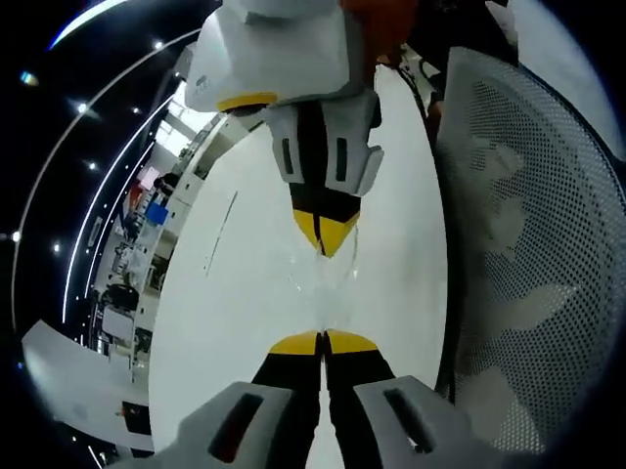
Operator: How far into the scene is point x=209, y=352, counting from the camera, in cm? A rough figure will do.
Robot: Around 38 centimeters
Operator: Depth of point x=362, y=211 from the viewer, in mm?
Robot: Around 307 millimeters
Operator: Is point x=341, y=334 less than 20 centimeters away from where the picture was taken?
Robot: Yes
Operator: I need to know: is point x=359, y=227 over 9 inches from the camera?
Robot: Yes
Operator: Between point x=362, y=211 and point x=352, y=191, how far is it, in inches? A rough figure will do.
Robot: Around 7 inches
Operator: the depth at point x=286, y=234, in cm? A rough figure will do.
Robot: Around 39 centimeters
